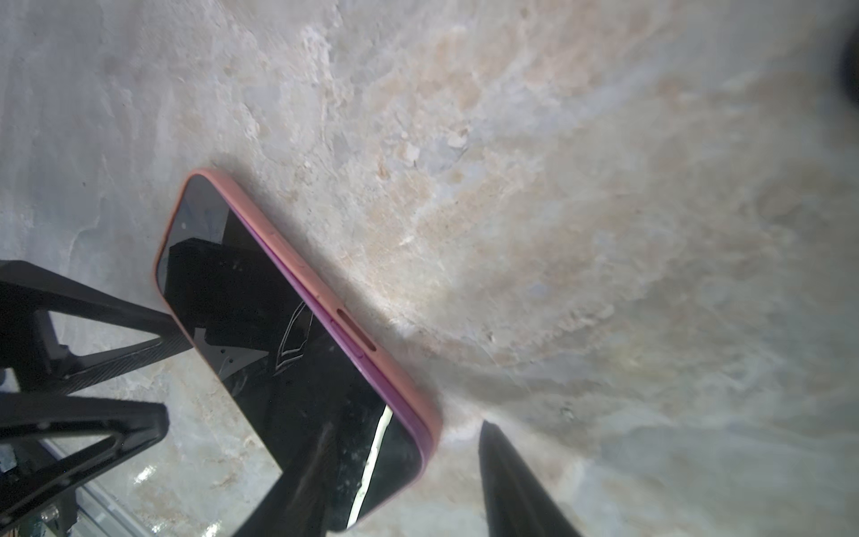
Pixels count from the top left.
Find: distance between gripper tips and the pink phone case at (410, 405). Tell me briefly. I'd put it at 15 mm.
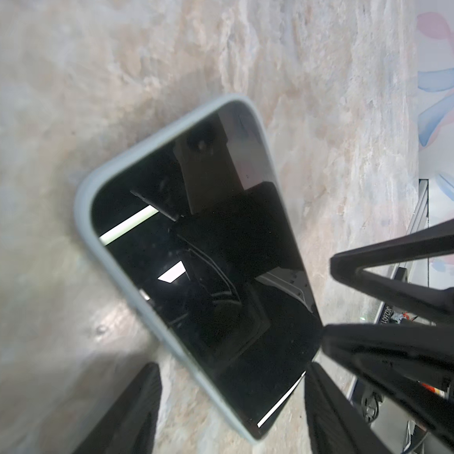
Find: distance between gripper tips and the phone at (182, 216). Tell me briefly. I'd put it at 57 mm.
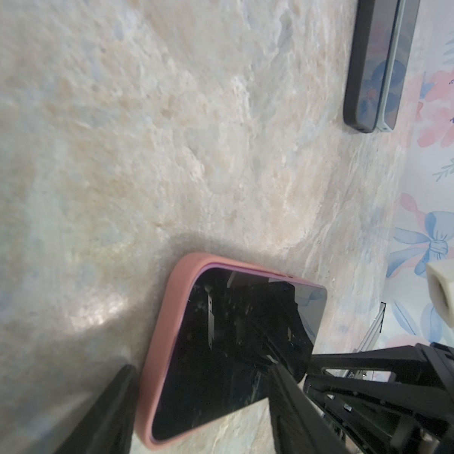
Find: distance between gripper tips and the pink phone case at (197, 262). Tell me briefly. I'd put it at 40 mm.
